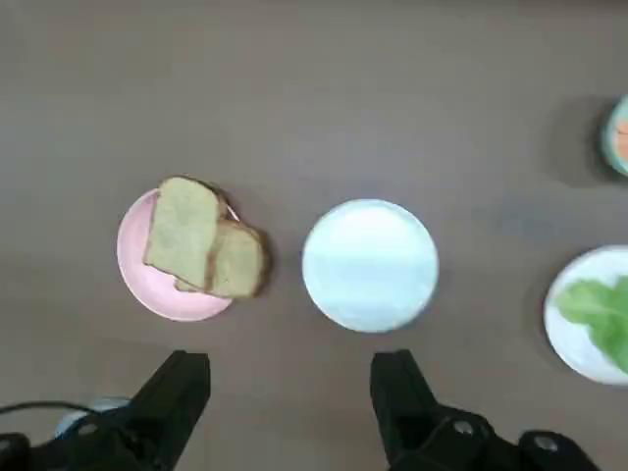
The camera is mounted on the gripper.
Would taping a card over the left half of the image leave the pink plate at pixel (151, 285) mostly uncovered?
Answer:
No
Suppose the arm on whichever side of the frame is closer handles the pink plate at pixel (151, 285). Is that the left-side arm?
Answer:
Yes
